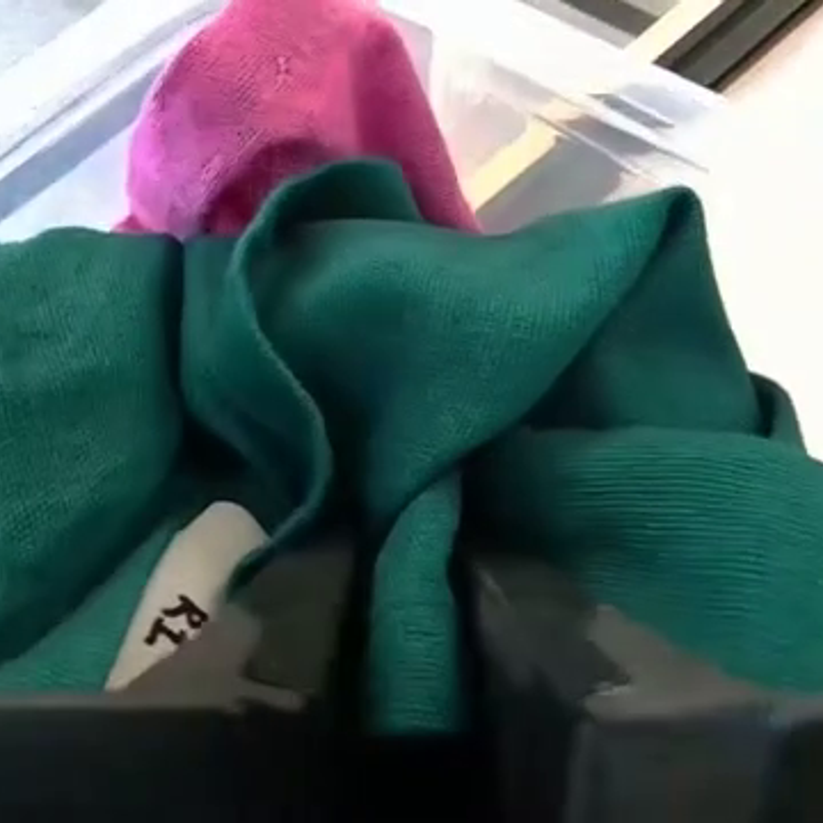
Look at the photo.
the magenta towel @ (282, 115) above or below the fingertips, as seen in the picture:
above
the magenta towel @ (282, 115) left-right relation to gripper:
left
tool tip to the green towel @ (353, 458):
0.9in
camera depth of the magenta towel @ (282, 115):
4.2in
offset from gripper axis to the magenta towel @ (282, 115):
left: 0.7in; up: 2.4in
